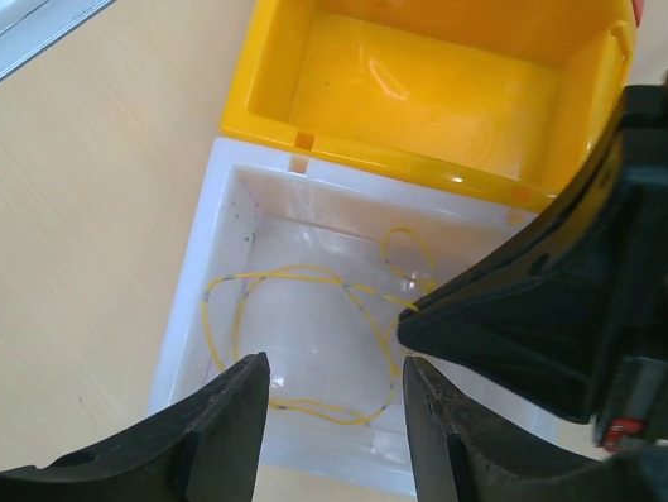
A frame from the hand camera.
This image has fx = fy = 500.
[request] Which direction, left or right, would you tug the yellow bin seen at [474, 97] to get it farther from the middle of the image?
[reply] right
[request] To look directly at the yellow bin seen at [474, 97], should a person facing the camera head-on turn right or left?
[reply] left
